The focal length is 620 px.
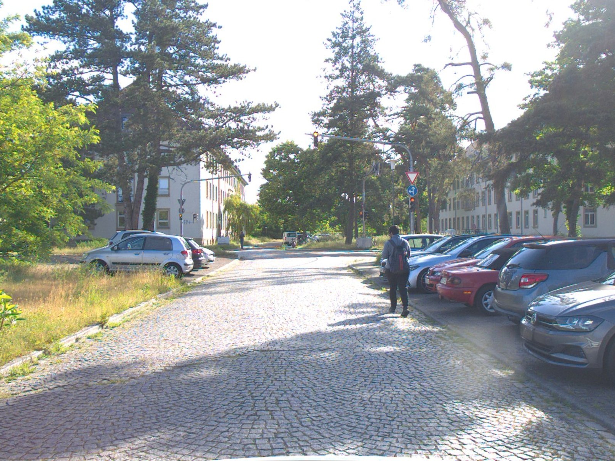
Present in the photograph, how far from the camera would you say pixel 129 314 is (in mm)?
12366

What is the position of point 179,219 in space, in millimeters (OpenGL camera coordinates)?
(-14427, 1229, -69747)

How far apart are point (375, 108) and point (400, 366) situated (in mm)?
62104

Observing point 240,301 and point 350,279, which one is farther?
point 350,279

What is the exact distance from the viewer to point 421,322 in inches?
446

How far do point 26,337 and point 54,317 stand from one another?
2.01 metres

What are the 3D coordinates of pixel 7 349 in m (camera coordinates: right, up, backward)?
(-3.71, -1.41, -7.68)

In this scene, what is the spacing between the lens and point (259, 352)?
8064mm

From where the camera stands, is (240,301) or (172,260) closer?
(240,301)

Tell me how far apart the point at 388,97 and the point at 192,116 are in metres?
24.1

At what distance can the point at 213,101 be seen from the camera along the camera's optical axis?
42639mm

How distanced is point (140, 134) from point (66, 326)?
3035 cm

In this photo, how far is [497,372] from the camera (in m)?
7.23

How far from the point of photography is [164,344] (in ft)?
28.9

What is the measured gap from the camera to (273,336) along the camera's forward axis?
926cm

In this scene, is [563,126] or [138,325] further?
[563,126]

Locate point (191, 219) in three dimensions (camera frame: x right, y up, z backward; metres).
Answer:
(-13.07, 1.22, -69.75)

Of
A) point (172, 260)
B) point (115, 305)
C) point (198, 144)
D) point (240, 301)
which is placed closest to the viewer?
point (115, 305)

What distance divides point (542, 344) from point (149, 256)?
1591 centimetres

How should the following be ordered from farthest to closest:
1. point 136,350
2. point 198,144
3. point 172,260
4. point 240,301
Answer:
point 198,144 → point 172,260 → point 240,301 → point 136,350

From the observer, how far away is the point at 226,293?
1630cm

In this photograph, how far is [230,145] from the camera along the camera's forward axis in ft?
127

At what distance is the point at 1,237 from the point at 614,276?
1762cm
